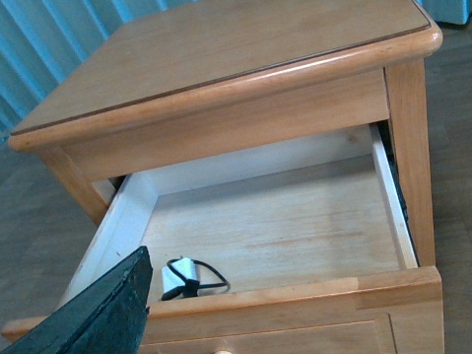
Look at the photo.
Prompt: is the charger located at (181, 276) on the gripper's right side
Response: no

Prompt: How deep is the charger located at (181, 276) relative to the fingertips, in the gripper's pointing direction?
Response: 9.0 in along the approach axis.

